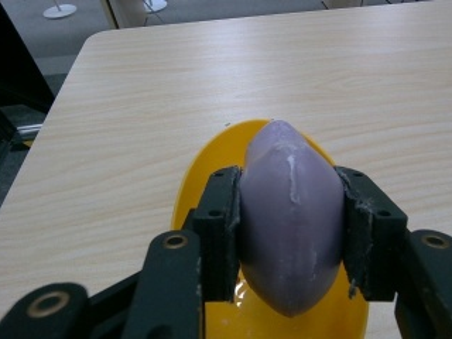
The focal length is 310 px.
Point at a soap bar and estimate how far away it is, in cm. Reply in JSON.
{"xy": [288, 235], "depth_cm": 7.5}
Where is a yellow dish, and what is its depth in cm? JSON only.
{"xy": [243, 319], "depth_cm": 14.6}
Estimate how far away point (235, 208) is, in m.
0.084
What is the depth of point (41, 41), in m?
1.661
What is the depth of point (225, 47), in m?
0.334
